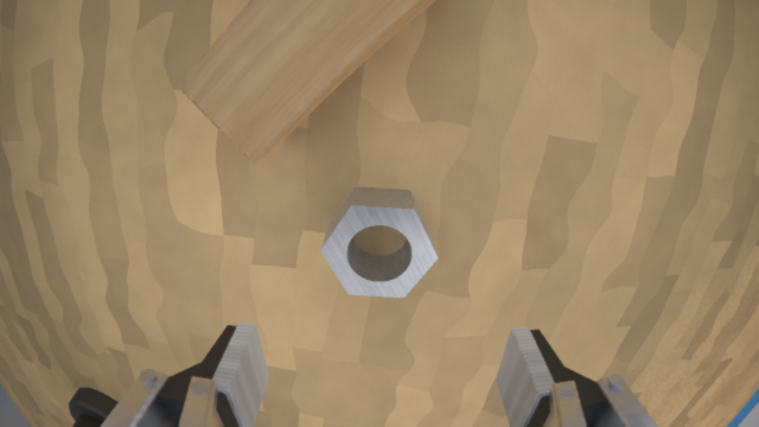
Tell me the gap between the fingertips and the block. Use a full sentence.
The Euclidean distance from the gripper fingertips to the block is 8.7 cm.
How far is the nut beyond where the jaws currently end, along the gripper axis? Use a full sentence.
The nut lies ahead of the gripper tips, along the gripper axis, by 5.3 cm.
Please say distance from gripper finger tip until the point at (x=464, y=294). Use a full sentence.
Distance from the claw tips to the point at (x=464, y=294) is estimated at 7.8 cm.
